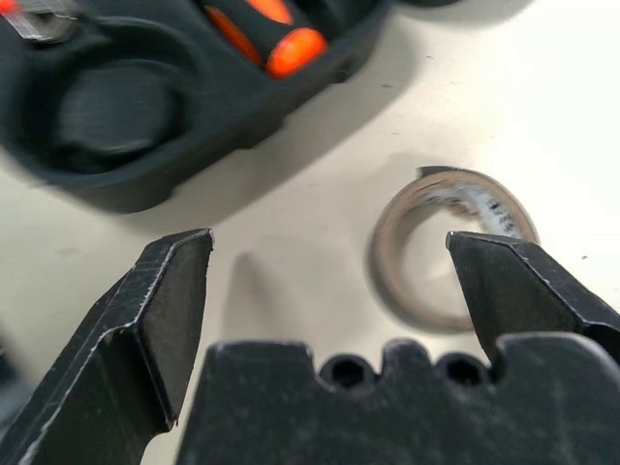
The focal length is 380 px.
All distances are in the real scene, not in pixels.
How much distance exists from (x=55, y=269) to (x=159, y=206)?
35 mm

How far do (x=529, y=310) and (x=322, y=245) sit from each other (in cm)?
6.5

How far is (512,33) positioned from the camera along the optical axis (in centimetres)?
16.2

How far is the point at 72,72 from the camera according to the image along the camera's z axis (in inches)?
4.93

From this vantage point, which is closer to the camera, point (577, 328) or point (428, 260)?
point (577, 328)

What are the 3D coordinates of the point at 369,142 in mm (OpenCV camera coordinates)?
(23, -32, 141)

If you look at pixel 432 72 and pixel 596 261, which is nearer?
pixel 596 261

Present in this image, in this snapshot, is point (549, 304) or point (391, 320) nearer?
point (549, 304)

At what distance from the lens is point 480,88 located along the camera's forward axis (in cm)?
15.2

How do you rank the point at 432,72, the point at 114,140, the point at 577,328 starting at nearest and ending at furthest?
the point at 577,328 < the point at 114,140 < the point at 432,72

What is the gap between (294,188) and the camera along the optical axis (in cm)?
13.2

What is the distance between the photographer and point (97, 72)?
0.415 feet

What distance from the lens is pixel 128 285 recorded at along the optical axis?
66 millimetres

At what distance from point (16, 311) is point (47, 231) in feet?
0.08

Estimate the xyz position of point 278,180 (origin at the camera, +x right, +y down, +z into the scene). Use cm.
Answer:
(-1.0, -1.7, 13.4)

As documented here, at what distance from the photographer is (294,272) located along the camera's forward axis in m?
0.12

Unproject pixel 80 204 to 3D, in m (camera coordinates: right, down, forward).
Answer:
(-0.071, -0.008, 0.121)

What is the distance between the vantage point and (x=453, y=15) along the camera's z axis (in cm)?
16.5

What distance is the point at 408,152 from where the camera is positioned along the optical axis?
5.50 inches

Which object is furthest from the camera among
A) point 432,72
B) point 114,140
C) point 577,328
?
point 432,72

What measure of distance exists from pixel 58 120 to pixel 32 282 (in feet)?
0.16

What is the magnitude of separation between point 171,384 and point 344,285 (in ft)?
0.21

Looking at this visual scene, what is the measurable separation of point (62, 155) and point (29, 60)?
3.9 centimetres
